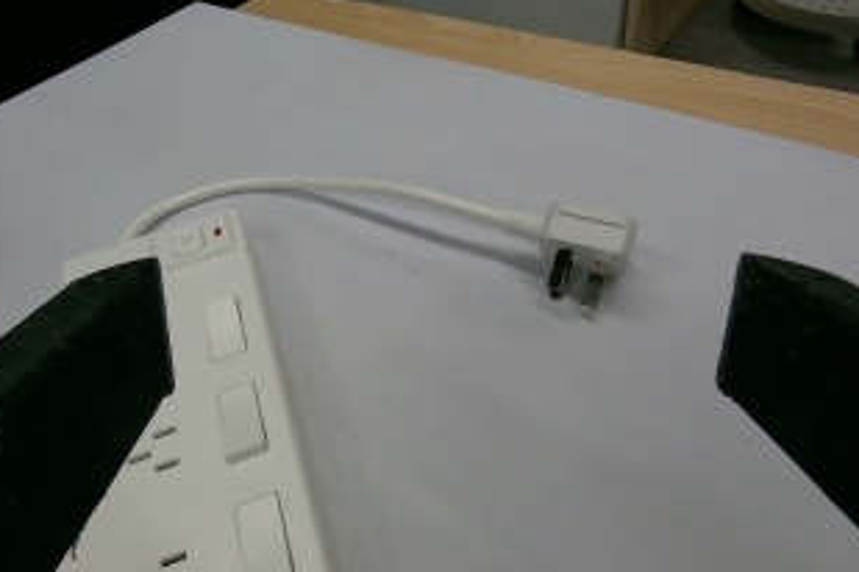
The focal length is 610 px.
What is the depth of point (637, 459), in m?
0.201
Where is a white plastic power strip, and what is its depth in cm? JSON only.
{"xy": [207, 509], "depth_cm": 18.4}
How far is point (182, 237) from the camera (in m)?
0.279
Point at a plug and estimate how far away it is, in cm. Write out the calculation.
Pixel: (585, 234)
Edges: (541, 242), (621, 269)
Size in pixels = √((621 - 541)² + (269 - 242)²) = 84 px
Physical size ≈ 3.3 cm
Depth = focal length · physical size / size in pixels = 610 · 3.3 / 84 = 24.0 cm
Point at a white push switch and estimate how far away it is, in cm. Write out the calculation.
Pixel: (259, 515)
Edges: (239, 538), (286, 532)
Size in pixels = √((286 - 239)² + (538 - 532)²) = 47 px
Physical size ≈ 1.4 cm
Depth = focal length · physical size / size in pixels = 610 · 1.4 / 47 = 18.2 cm
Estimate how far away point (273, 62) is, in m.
0.461
